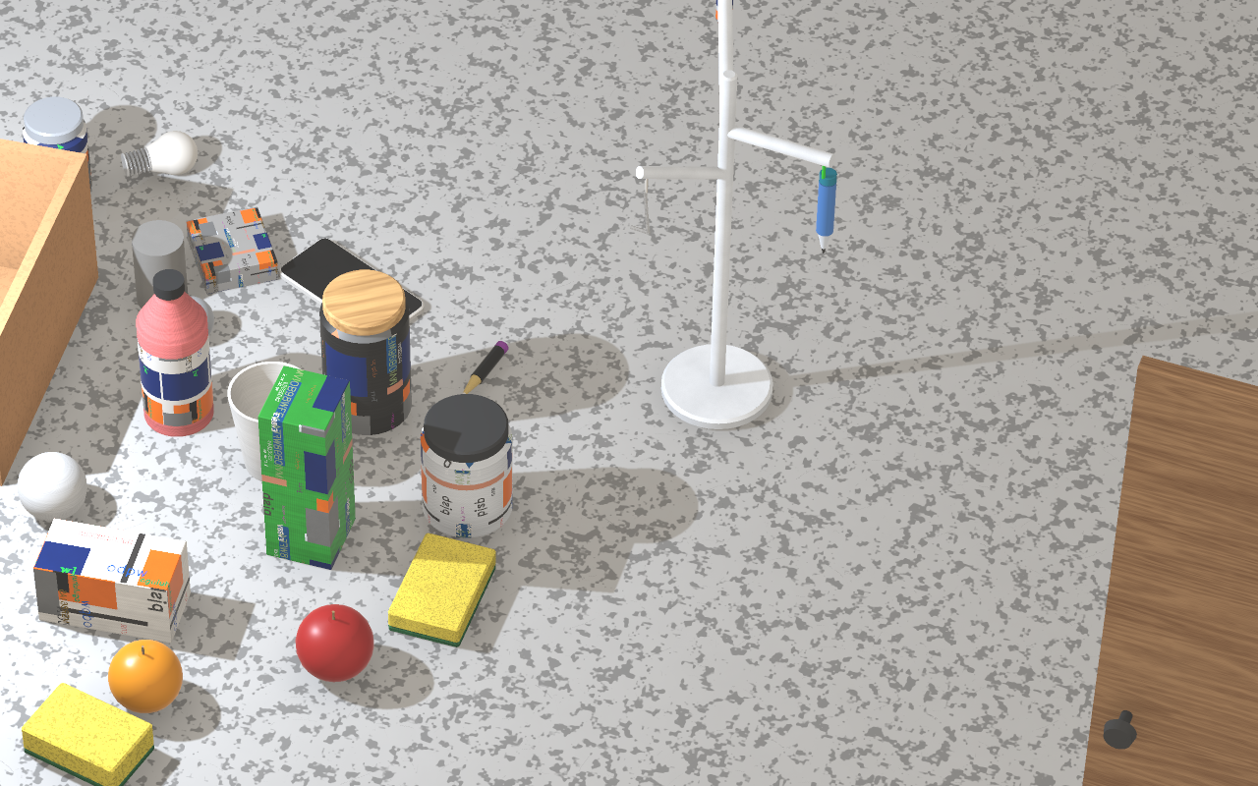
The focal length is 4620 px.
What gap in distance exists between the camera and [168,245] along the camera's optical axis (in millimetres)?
4598

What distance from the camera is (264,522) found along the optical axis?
438.7cm

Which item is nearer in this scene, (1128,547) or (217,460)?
(1128,547)

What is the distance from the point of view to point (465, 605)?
4.344 m

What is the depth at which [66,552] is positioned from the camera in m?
4.319

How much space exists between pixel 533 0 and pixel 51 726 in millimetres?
1142

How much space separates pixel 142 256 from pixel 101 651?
1.507ft

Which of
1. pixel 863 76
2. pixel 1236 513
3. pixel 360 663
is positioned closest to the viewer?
pixel 1236 513

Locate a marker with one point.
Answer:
[486, 365]

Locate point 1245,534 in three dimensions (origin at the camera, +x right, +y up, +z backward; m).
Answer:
(0.479, -0.110, -3.585)

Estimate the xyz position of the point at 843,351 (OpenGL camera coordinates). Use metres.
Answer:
(0.215, 0.042, -4.624)

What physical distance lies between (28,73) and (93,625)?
796mm

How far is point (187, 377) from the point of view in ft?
14.677

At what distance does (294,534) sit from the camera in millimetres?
4387

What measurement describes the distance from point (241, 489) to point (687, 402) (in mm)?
448

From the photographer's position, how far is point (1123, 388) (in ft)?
15.069

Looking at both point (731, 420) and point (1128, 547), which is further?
point (731, 420)

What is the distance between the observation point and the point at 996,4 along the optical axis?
4997 millimetres
